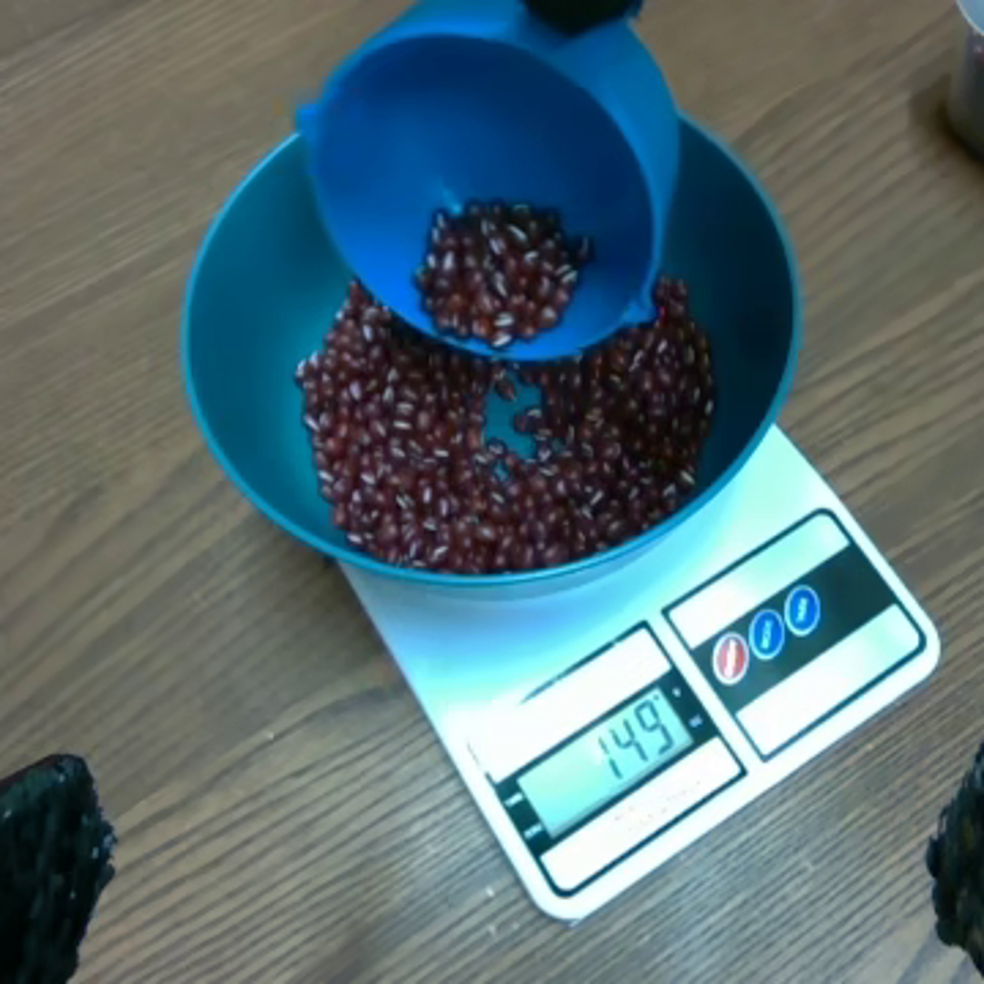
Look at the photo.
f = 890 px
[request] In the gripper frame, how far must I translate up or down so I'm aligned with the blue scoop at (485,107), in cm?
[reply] Shift 6.3 centimeters up.
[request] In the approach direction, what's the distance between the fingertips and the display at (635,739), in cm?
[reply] Roughly 14.1 centimeters ahead of the tips.
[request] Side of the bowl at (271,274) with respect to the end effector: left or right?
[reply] Left!
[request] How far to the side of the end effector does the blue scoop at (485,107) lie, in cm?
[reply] Best guess: 1.2 centimeters to the left.
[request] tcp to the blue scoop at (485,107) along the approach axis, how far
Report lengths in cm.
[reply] Roughly 14.5 centimeters.
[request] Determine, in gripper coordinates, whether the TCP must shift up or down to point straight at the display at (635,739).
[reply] It's down.
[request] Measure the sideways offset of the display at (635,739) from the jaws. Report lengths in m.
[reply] 0.030 meters to the right, approximately.
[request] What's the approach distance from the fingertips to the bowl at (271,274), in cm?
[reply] Approximately 20.6 centimeters.
